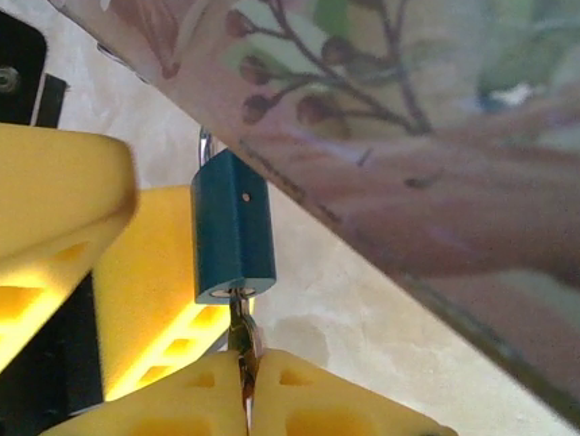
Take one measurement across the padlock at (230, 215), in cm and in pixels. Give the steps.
Real size ~ 1.4 cm
Endpoints: (194, 217), (268, 214)
Size in pixels = sqrt((268 - 194)**2 + (217 - 214)**2) = 74 px
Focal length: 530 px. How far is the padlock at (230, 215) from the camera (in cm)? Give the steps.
Depth = focal length * real size / size in pixels = 530 * 1.4 / 74 = 10.0 cm
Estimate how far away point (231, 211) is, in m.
0.096
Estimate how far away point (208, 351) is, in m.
0.139
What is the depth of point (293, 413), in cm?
7.0
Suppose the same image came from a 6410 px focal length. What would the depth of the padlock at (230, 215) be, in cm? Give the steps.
Depth = focal length * real size / size in pixels = 6410 * 1.4 / 74 = 121.3 cm
